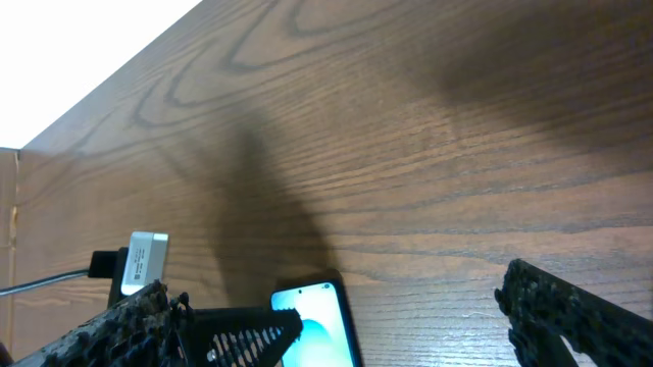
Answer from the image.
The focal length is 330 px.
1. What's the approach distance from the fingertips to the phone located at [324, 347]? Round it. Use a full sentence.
Measured along the approach axis, the fingertips are short of the phone located at [324, 347] by 4 in.
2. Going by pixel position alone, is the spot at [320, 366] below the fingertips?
Yes.
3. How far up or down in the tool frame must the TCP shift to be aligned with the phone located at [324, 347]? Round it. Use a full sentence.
The gripper's vertical error to the phone located at [324, 347], expressed in its own frame, is 6 in down.
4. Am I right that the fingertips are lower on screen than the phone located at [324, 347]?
No.
